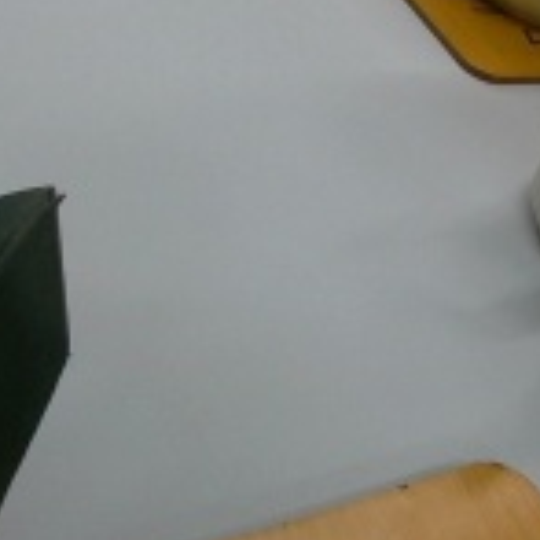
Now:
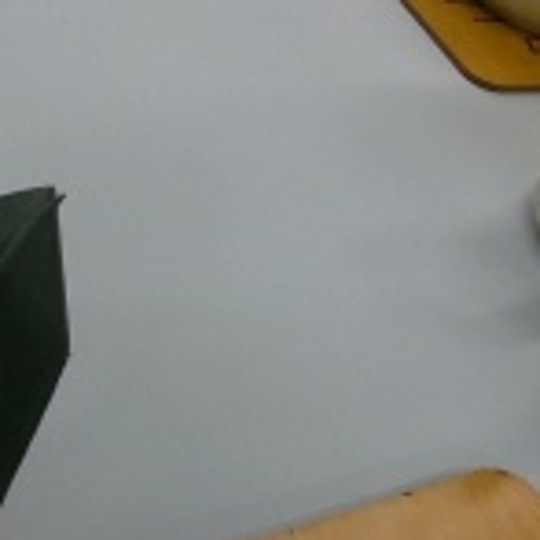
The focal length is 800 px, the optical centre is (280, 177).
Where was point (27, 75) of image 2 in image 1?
[21, 66]
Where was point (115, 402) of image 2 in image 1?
[108, 395]
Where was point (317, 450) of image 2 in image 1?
[312, 443]
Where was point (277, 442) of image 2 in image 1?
[271, 436]
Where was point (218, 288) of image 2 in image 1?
[213, 281]
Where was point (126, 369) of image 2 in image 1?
[119, 362]
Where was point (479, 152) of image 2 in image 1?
[477, 144]
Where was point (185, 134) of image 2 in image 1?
[180, 125]
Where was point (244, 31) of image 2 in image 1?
[240, 22]
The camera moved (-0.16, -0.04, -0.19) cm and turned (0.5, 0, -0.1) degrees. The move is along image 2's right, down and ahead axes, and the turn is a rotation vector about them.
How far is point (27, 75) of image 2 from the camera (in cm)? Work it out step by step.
In image 1: (21, 66)
Lens distortion: small
Corrected for the turn = (21, 66) rotated by (-0.5, 0, 0.1) degrees = (21, 73)
Parallax in x = 21 - 27 = -6 px, too small to triangulate
Estimated depth ≈ 26.8 cm
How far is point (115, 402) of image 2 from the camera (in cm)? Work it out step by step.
In image 1: (108, 395)
Lens distortion: small
Corrected for the turn = (108, 395) rotated by (-0.5, 0, 0.1) degrees = (107, 402)
Parallax in x = 107 - 115 = -8 px, too small to triangulate
Estimated depth ≈ 18.6 cm
